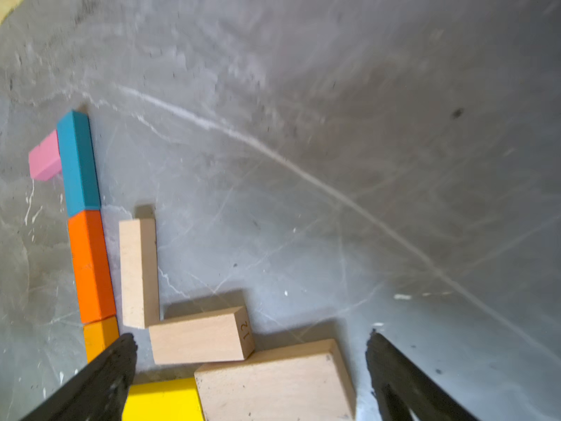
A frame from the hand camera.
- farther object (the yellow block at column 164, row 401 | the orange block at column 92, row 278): the orange block
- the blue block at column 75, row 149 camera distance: 22.1cm
